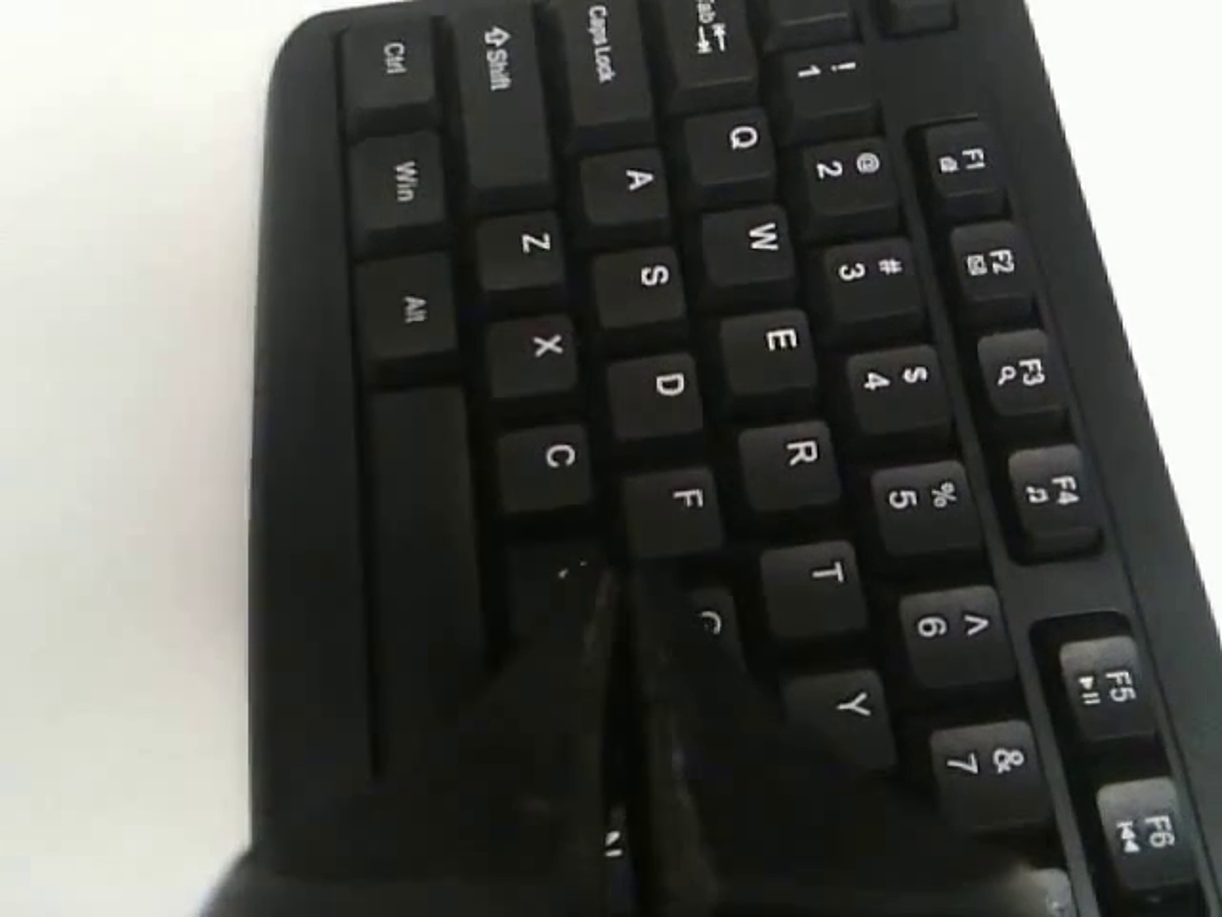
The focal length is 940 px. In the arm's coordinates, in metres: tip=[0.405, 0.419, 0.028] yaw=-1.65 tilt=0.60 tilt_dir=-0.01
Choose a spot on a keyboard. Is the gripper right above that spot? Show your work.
Keyboard: at (718, 291)
Spot straight below the gripper: (623, 679)
Error right in the picture ~ 0.015 m
Error up in the picture ~ 0.062 m
Picture right, in the arm's axes = (cos(yaw), sin(yaw)) = (cos(-1.65), sin(-1.65)) = (-0.079, -0.997)
Picture up, in the arm's axes = (-sin(yaw), cos(yaw)) = (0.997, -0.079)
Move = error right * picture right + error up * picture up = 0.015 * (-0.079, -0.997) + 0.062 * (0.997, -0.079) = (0.061, -0.020) m
New position = tip + move = (0.405, 0.419) + (0.061, -0.020) = (0.466, 0.399) m
Distance to move = sqrt(0.061**2 + (-0.020)**2) = 0.064 m
Lined up (within 0.02 m)? 0.064 >= 0.02, so no
